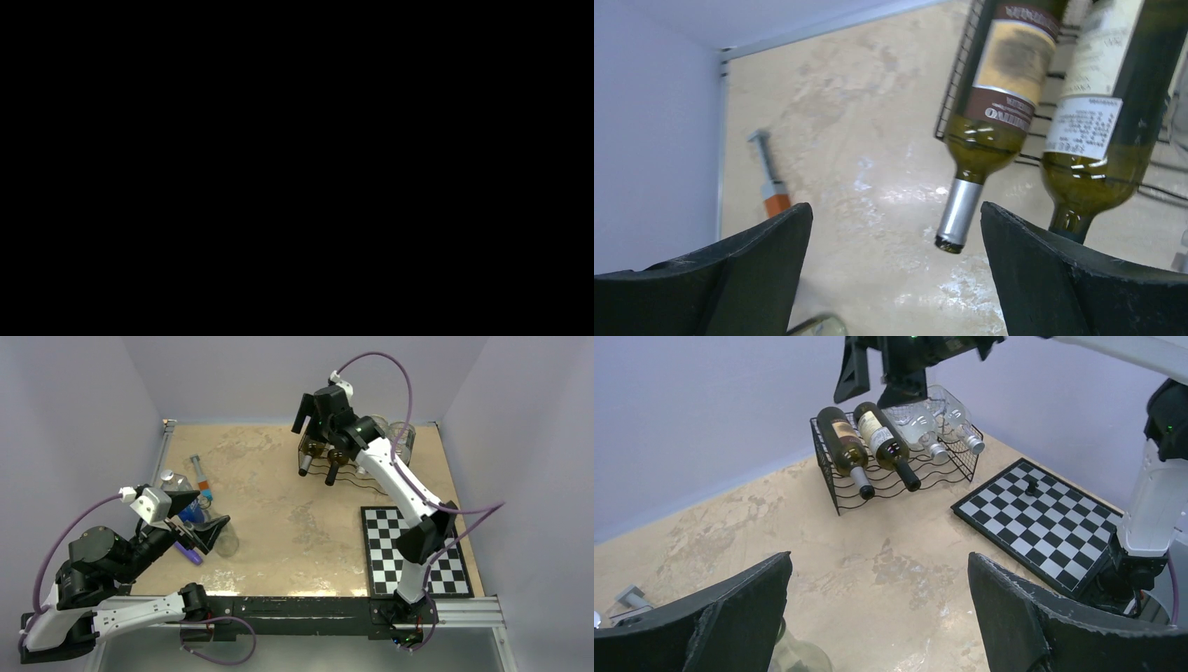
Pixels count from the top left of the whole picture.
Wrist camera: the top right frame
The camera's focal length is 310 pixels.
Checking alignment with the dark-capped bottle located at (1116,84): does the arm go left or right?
Confirmed: right.
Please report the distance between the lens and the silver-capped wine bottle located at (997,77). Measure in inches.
The camera is 9.9 in from the silver-capped wine bottle located at (997,77).
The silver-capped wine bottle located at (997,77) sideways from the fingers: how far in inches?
3.4 in right, roughly.
